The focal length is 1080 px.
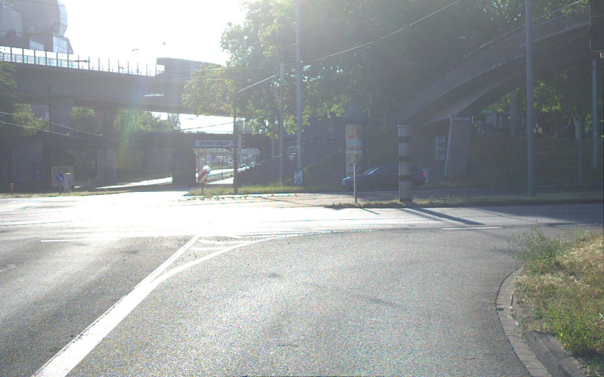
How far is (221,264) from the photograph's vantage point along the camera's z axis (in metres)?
15.8

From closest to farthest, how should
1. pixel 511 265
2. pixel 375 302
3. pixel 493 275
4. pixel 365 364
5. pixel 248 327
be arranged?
1. pixel 365 364
2. pixel 248 327
3. pixel 375 302
4. pixel 493 275
5. pixel 511 265

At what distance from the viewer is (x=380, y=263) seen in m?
16.2

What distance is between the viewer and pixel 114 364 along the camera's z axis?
8.17 meters

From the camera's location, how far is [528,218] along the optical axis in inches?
1084

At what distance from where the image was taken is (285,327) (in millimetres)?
9981

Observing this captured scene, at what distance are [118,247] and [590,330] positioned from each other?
1219 centimetres

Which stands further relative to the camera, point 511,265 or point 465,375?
point 511,265

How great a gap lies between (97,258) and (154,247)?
1989mm

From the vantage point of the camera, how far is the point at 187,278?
14003mm

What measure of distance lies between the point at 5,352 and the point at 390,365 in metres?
3.10

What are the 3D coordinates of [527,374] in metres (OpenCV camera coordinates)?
(1.68, 1.39, 7.95)

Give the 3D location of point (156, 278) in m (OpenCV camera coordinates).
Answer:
(-1.86, 1.21, 13.99)

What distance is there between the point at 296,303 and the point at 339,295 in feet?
3.19

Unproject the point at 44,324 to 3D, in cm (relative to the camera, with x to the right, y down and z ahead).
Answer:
(-240, 131, 1012)

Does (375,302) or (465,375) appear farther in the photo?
(375,302)

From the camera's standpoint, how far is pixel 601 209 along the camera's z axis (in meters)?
31.3

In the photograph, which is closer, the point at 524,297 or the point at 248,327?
the point at 248,327

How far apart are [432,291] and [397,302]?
40.2 inches

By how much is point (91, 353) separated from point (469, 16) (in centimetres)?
6815

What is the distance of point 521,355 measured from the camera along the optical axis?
344 inches

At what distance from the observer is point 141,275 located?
14.4 meters

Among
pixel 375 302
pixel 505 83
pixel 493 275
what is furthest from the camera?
pixel 505 83
